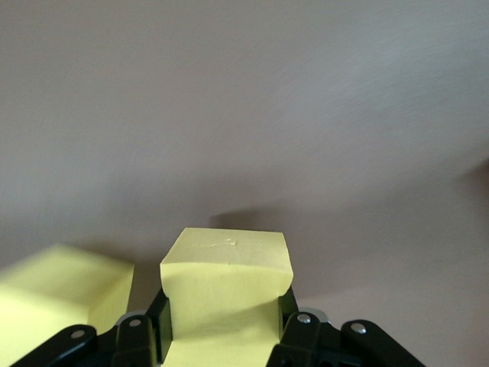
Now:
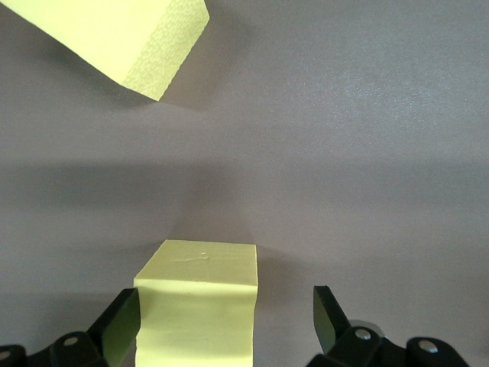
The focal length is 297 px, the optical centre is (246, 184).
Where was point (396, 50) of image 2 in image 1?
[291, 239]
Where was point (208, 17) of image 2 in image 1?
[132, 269]
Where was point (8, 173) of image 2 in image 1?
out of view
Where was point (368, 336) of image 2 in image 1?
on the gripper
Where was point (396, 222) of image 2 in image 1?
out of view
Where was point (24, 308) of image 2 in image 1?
out of view
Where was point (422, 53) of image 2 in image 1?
[314, 234]
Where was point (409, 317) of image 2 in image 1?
out of view
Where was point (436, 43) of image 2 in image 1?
[322, 223]
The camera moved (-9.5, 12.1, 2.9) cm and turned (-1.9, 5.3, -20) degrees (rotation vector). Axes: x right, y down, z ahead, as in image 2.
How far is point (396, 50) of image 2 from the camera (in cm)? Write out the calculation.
Same point in image 1: (291, 239)
Lens distortion: small
With the camera's turn undone = (291, 239) rotated by (1.9, -5.3, 20) degrees = (244, 236)
Disparity in y = 236 - 50 = 186 px
Pixels from centre = 236 - 184 = 52 px
Depth = (focal length * move down - pixels from centre * move ahead) / disparity = (297 * 12.1 - 52 * 2.9) / 186 = (3593.7 - 150.8) / 186 = 3442.9 / 186 = 18.5 cm
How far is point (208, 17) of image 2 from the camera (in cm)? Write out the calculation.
Same point in image 1: (132, 269)
Lens distortion: small
With the camera's turn undone = (132, 269) rotated by (1.9, -5.3, 20) degrees = (79, 212)
Disparity in y = 212 - 17 = 195 px
Pixels from centre = 212 - 184 = 28 px
Depth = (focal length * move down - pixels from centre * move ahead) / disparity = (297 * 12.1 - 28 * 2.9) / 195 = (3593.7 - 81.2) / 195 = 3512.5 / 195 = 18.0 cm
